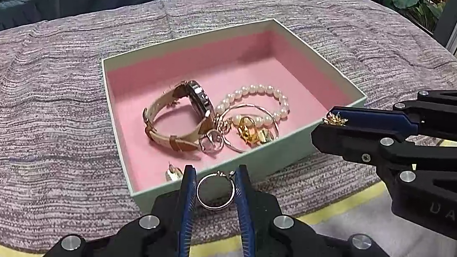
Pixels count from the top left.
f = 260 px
- the pink-lined box z distance from camera: 289 mm.
- true width of the tan-strap watch: 57 mm.
